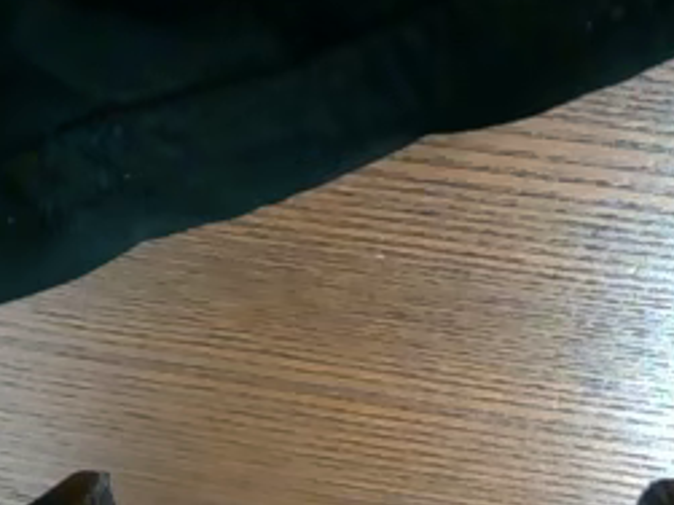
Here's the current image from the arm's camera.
> Estimate the camera's range to the spot at <379, 100>. Roughly is fine.
117 mm.
> How far apart are the spot at <616, 484> and the spot at <234, 369> in real space, point to point? Roughly is fine.
70 mm.
> From where the camera sits, does the spot at <256, 167> lie nearer than the spot at <616, 484>? Return a boolean.
True
